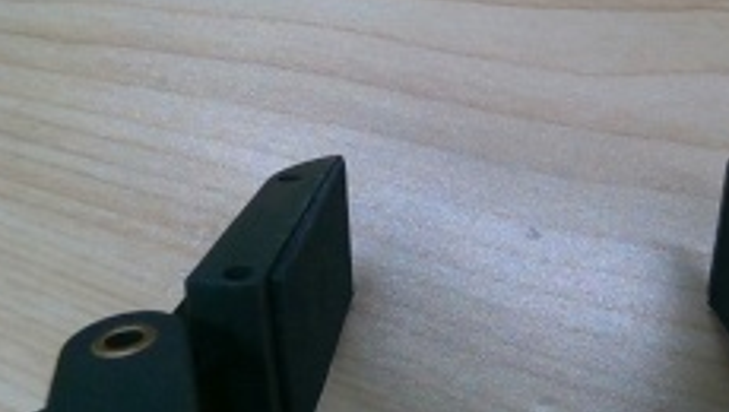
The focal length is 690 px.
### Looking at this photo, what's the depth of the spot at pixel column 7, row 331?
11.3 centimetres

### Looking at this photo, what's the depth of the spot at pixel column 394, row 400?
9.9 centimetres

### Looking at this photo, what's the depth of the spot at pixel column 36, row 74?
13.7 centimetres

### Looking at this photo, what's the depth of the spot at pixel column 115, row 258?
11.6 centimetres

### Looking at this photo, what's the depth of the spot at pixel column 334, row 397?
10.1 centimetres

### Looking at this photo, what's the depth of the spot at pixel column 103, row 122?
13.0 centimetres

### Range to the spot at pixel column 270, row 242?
7.3 centimetres

